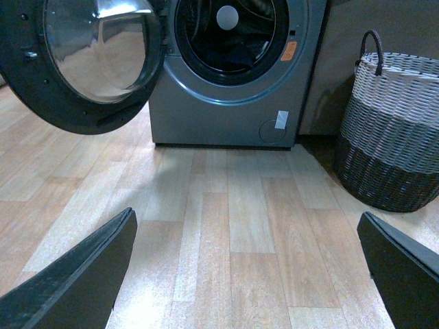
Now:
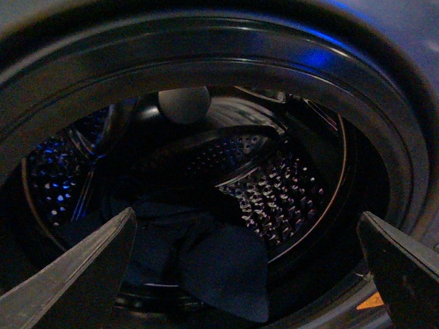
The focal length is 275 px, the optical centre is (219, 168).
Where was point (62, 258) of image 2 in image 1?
on the gripper
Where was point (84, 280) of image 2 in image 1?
on the gripper
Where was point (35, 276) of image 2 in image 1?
on the gripper
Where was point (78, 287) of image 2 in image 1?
on the gripper
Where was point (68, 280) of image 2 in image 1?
on the gripper
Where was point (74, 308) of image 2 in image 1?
on the gripper
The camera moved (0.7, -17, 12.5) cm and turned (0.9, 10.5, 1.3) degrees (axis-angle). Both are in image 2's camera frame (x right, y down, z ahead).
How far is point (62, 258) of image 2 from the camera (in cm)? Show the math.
Same point in image 1: it moves with the camera, so can't triangulate
Depth by eye ≈ 7.1 cm
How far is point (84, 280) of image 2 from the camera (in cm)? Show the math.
Same point in image 1: it moves with the camera, so can't triangulate
Depth by eye ≈ 6.9 cm
